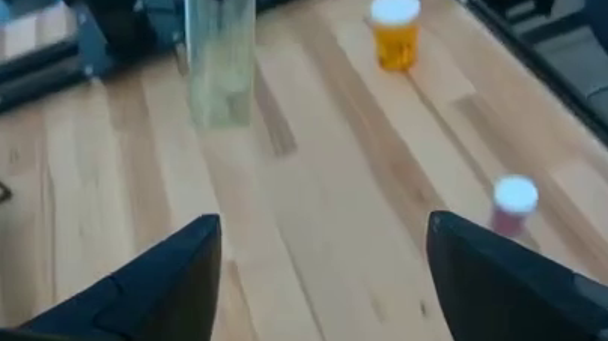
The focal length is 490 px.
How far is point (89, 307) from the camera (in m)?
0.06
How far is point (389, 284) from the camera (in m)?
0.37
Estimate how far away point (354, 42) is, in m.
0.53
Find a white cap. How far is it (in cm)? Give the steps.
Pixel: (396, 5)
Edges: (370, 8), (419, 8)
Apparent size = 419 - 370 = 49 px
Real size ≈ 4.4 cm
Depth = focal length · real size / apparent size = 490 · 4.4 / 49 = 44.0 cm
